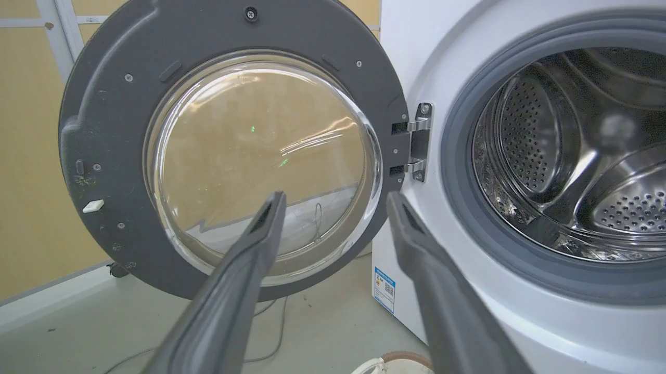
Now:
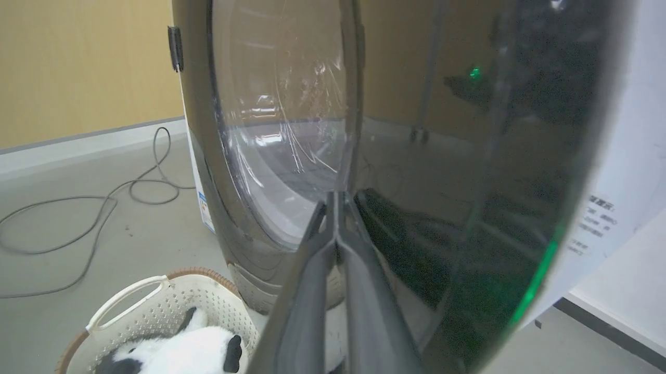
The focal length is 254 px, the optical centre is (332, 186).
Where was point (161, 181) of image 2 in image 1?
hidden
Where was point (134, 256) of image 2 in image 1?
[317, 327]
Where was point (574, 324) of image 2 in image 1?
out of view
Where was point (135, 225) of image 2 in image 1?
[311, 295]
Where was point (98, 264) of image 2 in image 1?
[289, 333]
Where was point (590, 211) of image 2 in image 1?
out of view
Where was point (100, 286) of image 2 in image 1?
[295, 356]
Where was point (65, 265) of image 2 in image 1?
[263, 332]
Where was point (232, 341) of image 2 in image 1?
out of view
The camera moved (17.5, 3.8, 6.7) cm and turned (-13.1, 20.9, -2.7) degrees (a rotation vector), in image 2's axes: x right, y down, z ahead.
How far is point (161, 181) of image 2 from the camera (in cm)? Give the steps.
In image 1: hidden, so can't triangulate
Estimated depth: about 80.5 cm
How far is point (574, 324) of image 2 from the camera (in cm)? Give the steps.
In image 1: out of view, so can't triangulate
Estimated depth: about 63.7 cm
